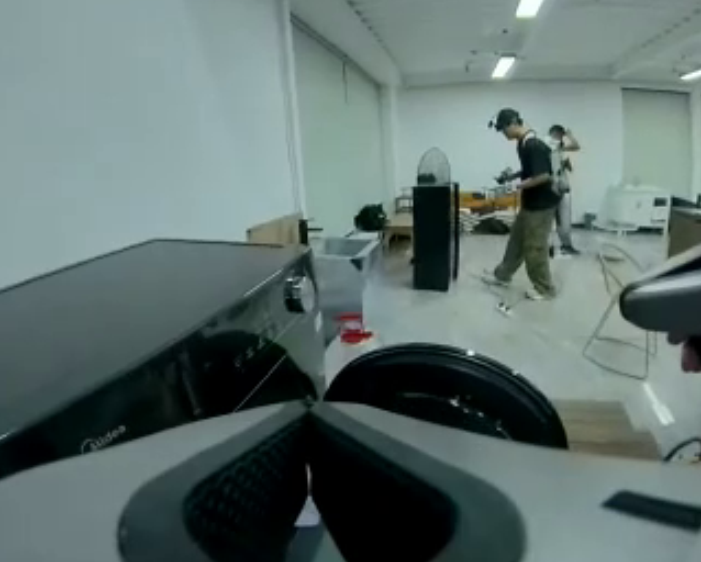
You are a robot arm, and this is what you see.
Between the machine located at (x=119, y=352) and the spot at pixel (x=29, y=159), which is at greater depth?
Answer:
The spot at pixel (x=29, y=159) sits farther back.
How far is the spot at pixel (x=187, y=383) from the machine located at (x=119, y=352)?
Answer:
Best guess: 3.2 in.
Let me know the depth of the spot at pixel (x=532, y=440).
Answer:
The depth is 18.8 in.
